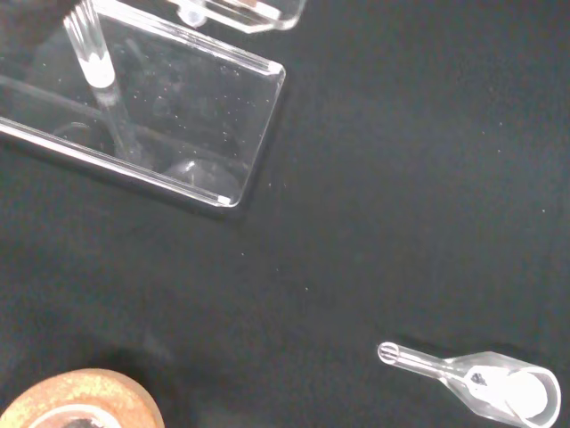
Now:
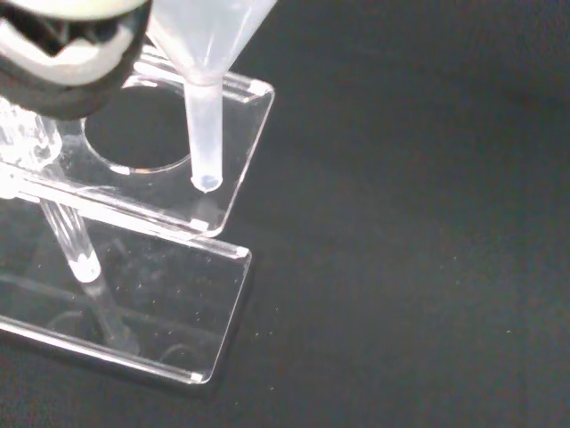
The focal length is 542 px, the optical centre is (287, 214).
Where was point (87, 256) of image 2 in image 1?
[100, 56]
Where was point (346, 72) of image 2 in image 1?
out of view
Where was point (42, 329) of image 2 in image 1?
[51, 135]
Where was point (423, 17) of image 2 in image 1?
out of view
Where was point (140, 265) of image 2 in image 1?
[159, 73]
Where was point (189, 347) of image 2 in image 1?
[213, 169]
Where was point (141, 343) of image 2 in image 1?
[160, 160]
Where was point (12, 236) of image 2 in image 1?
[10, 25]
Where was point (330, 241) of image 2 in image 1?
[378, 63]
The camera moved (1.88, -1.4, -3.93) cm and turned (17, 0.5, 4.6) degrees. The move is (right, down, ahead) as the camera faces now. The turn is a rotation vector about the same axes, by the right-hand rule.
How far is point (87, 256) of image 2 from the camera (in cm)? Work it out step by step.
Same point in image 1: (100, 56)
Lens distortion: small
Without the rotation = (100, 56) rotated by (-17, -0.5, -4.6) degrees = (96, 236)
Shift in y = 236 - 256 = -20 px
Pixels from centre = 236 - 214 = 22 px
Depth = (focal length * move down - pixels from centre * move ahead) / shift = (542 * (-1.4) - 22 * (-3.93)) / (-20) = (-758.8 - (-86.46)) / (-20) = -672.34 / (-20) = 33.6 cm
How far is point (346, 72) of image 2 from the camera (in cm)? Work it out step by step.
Same point in image 1: out of view, so can't triangulate
Estimated depth: about 49.2 cm
